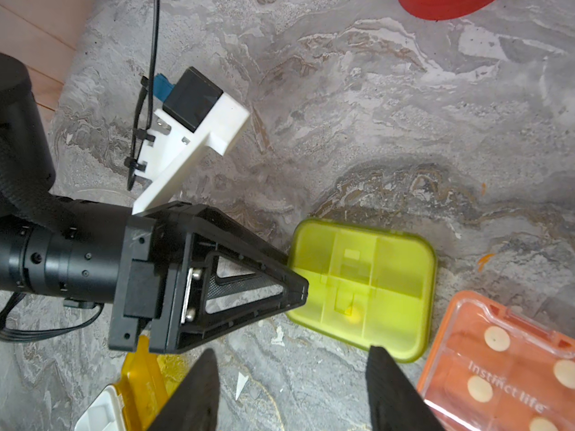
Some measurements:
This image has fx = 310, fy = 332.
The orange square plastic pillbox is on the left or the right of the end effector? right
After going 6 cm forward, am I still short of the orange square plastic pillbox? no
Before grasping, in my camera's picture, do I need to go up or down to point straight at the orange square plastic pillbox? down
